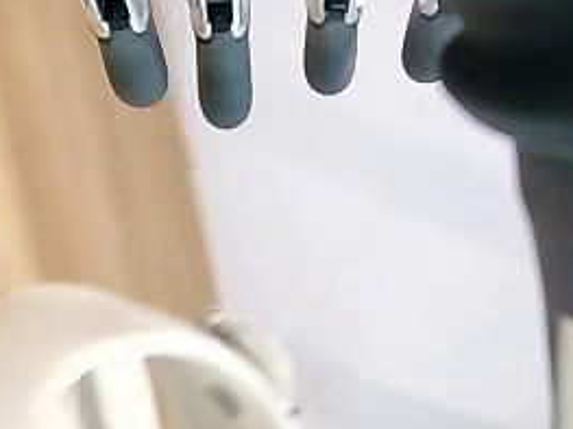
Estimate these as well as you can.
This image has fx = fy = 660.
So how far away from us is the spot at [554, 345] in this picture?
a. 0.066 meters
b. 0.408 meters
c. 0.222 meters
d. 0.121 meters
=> a.
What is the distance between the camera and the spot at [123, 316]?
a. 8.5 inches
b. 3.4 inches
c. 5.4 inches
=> c.
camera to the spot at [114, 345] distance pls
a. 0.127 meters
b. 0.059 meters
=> a.
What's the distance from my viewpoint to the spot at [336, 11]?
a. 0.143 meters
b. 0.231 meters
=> a.
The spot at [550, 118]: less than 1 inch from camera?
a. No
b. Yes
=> a.
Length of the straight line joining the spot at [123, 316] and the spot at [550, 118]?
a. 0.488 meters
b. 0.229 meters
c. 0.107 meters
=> c.
